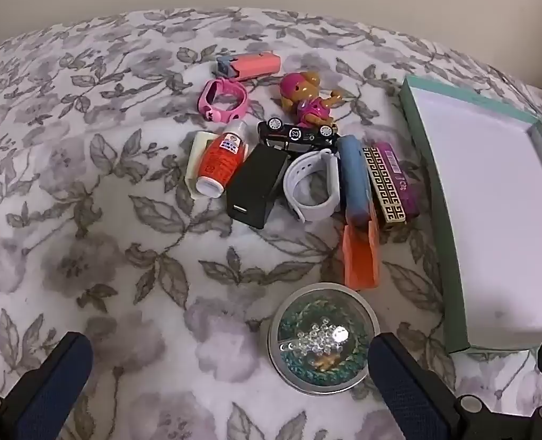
Q1. What depth does the camera see pixel (258, 317) at? No need to be exact.
A1. It's 22 cm away.

Q2. What depth does the camera see pixel (148, 26) at? No need to be exact.
A2. It's 44 cm away.

Q3. What depth does the camera see pixel (182, 315) at? No need to be exact.
A3. It's 22 cm away.

Q4. What depth does the camera see pixel (134, 102) at? No need to be exact.
A4. It's 33 cm away.

Q5. What depth does the camera see pixel (379, 348) at? No need to be exact.
A5. It's 10 cm away.

Q6. What depth does the camera see pixel (218, 312) at? No need to be exact.
A6. It's 22 cm away.

Q7. the depth at pixel (162, 74)? No need to be exact.
A7. Its depth is about 36 cm.

